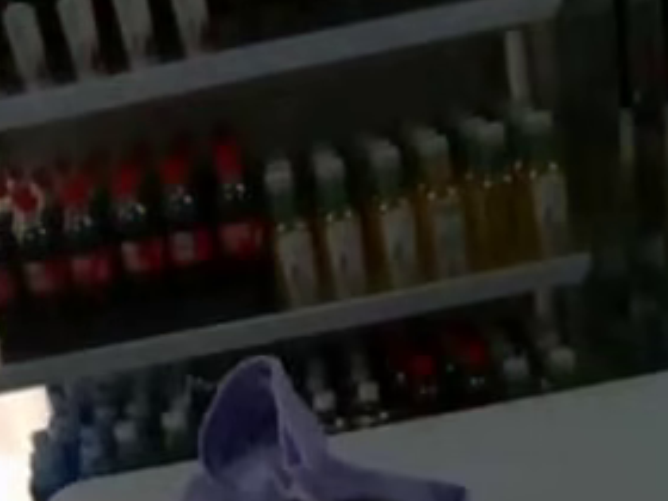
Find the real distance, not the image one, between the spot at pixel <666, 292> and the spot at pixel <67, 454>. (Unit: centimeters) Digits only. 88.4
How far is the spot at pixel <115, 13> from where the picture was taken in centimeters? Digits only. 104.9
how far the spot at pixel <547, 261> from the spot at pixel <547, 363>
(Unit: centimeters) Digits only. 16.5
